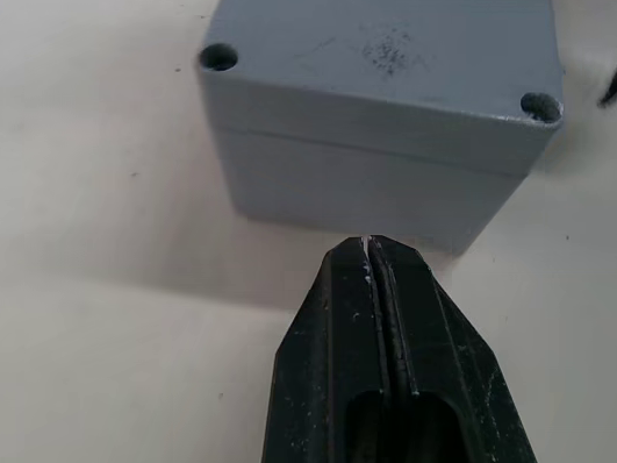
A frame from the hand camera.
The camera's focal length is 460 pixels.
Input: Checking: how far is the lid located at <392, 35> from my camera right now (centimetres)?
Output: 8.8cm
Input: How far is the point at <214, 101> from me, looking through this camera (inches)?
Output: 3.5in
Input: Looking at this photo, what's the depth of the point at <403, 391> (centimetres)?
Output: 5.8cm
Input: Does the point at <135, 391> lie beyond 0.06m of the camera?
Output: Yep
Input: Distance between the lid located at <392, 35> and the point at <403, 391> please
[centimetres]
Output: 6.6cm
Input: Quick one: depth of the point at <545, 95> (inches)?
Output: 3.2in
